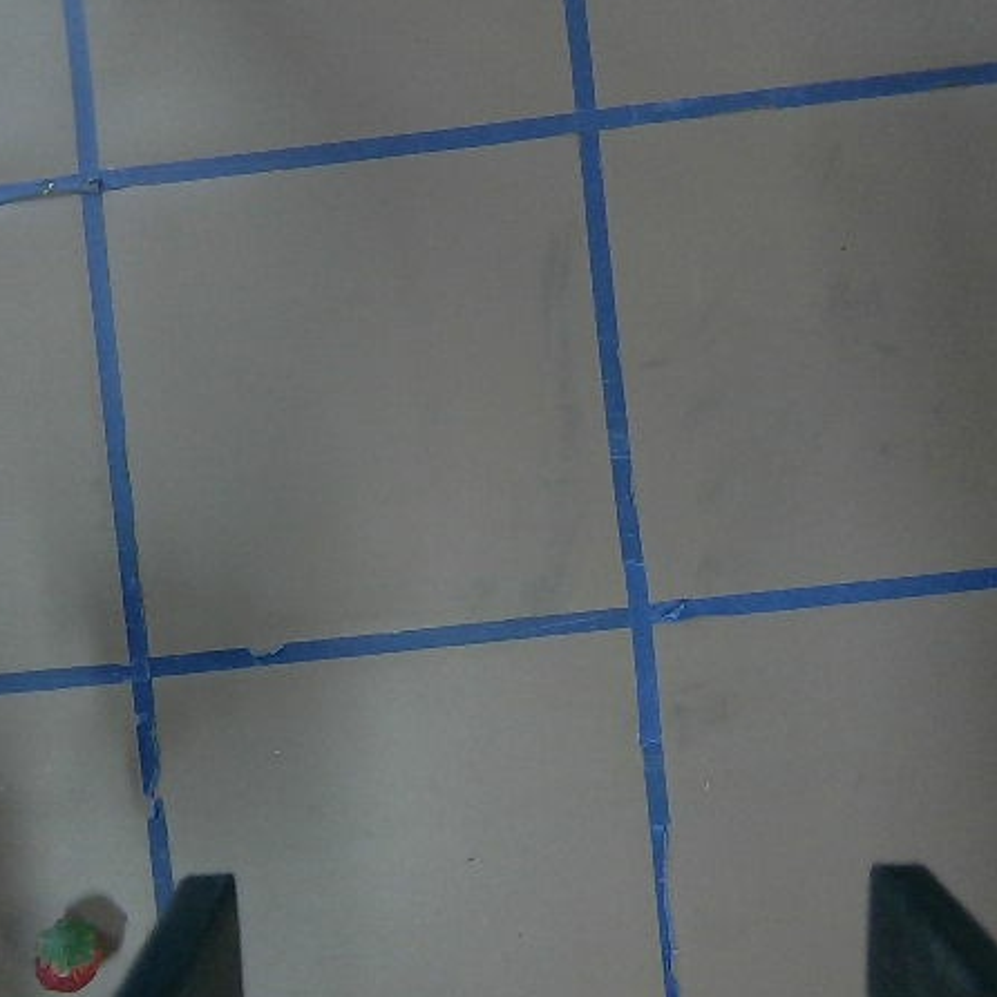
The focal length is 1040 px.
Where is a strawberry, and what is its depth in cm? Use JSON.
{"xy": [70, 948], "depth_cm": 48.1}
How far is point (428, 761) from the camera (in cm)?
50.1
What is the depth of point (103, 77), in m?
0.501
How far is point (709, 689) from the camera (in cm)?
49.6
